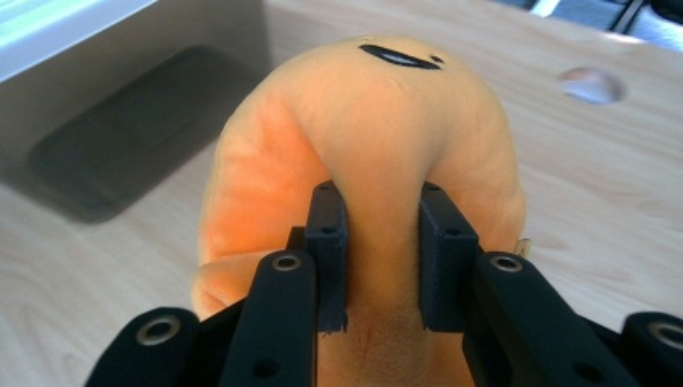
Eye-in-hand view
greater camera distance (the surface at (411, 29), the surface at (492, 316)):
the surface at (411, 29)
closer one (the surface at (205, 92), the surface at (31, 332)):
the surface at (31, 332)
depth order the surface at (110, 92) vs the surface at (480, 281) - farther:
the surface at (110, 92)
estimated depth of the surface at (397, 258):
0.091 m
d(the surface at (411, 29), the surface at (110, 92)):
0.298 m
